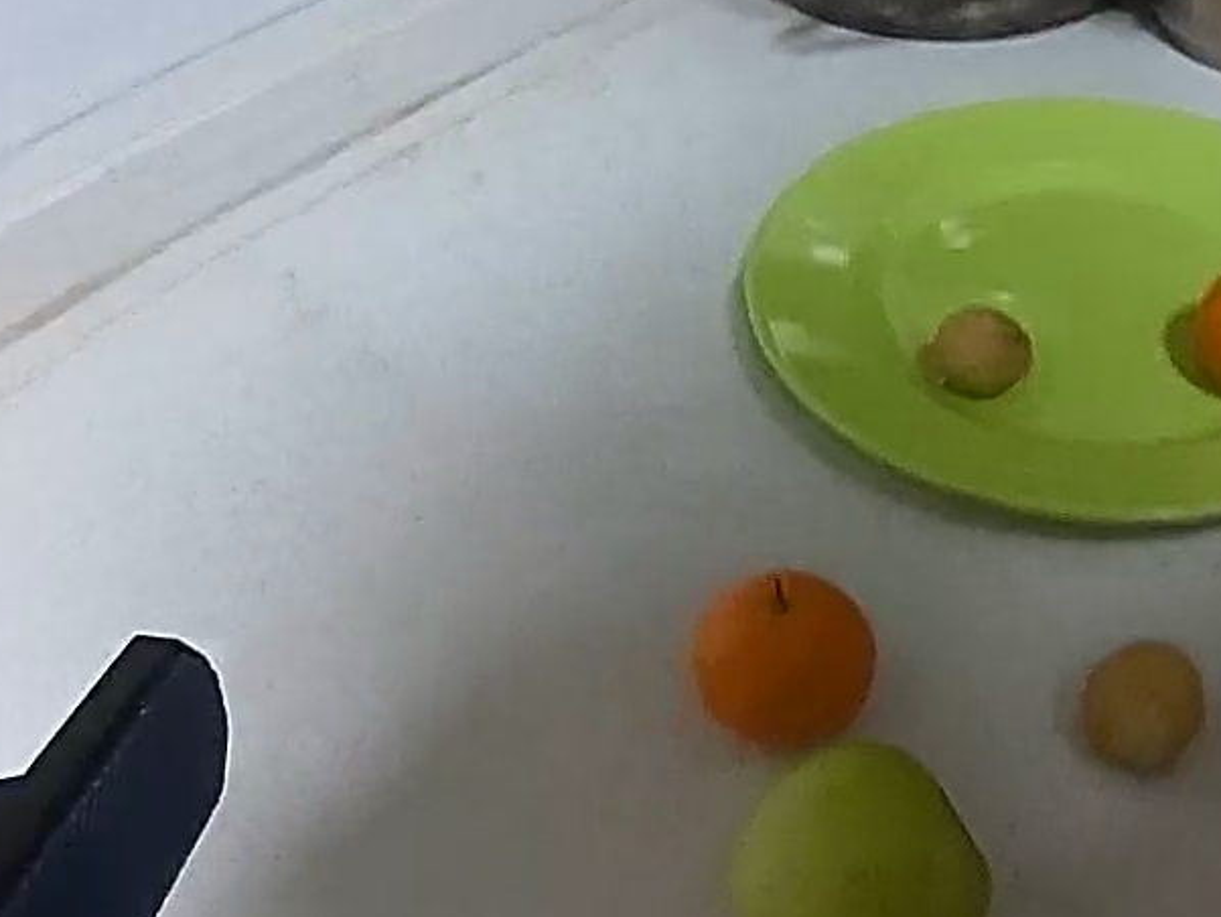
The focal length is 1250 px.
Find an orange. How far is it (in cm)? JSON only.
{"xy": [775, 642], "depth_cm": 25.9}
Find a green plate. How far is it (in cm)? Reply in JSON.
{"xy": [1092, 222], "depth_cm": 43.0}
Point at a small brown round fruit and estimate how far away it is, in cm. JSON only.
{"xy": [1136, 707], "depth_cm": 24.8}
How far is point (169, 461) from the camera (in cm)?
36.7
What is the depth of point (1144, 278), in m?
0.400
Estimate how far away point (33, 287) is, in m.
0.428
